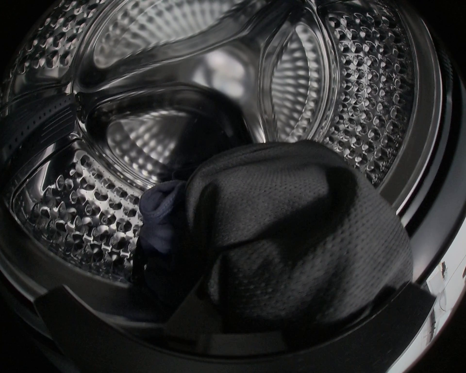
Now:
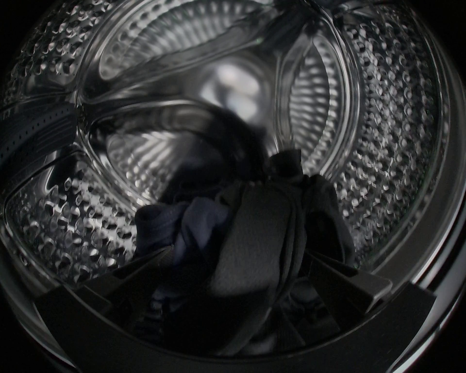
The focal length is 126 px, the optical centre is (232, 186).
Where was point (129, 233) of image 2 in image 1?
[133, 210]
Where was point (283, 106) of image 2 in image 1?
[265, 87]
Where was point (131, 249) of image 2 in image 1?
[137, 225]
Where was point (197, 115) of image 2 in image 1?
[190, 97]
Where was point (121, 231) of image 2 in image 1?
[127, 209]
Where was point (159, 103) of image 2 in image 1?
[154, 89]
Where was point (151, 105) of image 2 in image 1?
[147, 92]
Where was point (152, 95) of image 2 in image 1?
[148, 83]
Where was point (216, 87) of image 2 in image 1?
[206, 72]
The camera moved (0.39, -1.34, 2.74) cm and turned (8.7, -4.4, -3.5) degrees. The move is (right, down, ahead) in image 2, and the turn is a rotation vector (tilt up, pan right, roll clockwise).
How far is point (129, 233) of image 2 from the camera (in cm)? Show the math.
Match in image 1: (133, 210)
Lens distortion: too large to triangulate
Estimated depth ≈ 15.3 cm
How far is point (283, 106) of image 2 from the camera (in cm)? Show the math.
Match in image 1: (265, 87)
Lens distortion: too large to triangulate
Estimated depth ≈ 14.3 cm
